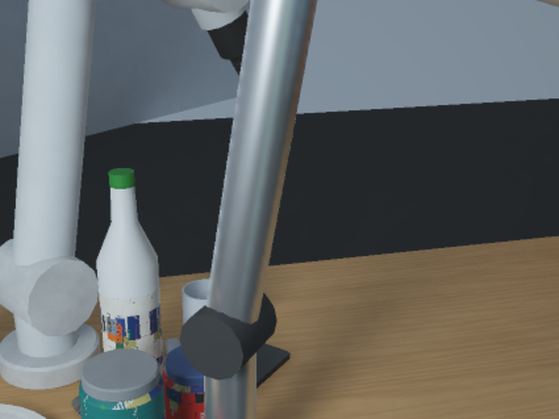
the spot at [337, 343] vs the spot at [111, 381], which is further away the spot at [337, 343]
The spot at [61, 163] — depth (mm)? It's about 888 millimetres away.
Please estimate how far the spot at [36, 265] lies from the spot at [238, 13]. [mm] Around 466 millimetres.
the depth at the spot at [36, 265] (mm)? Close to 903 millimetres.
Distance of the spot at [455, 269] from the lens (mm)? Estimated at 1317 millimetres.
